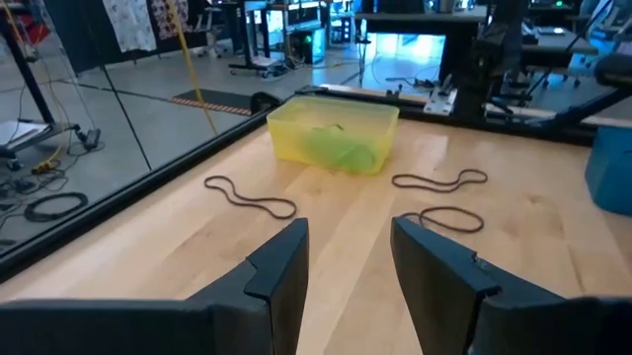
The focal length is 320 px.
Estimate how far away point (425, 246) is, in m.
0.080
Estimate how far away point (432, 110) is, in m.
0.638
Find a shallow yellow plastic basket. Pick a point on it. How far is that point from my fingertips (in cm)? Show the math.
Where the fingertips would meet: at (348, 236), depth ≈ 11.0 cm
Shallow yellow plastic basket: at (332, 133), depth ≈ 45.2 cm
Ahead = object depth - fingertip depth = 45.2 - 11.0 = 34.2 cm
Right of the fingertips ≈ 0.9 cm
Down from the fingertips ≈ -8.6 cm
Straight-line distance = √(ahead² + right² + down²) = √(34.2² + 0.9² + (-8.6)²) = 35.3 cm
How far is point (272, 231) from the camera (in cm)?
36.1
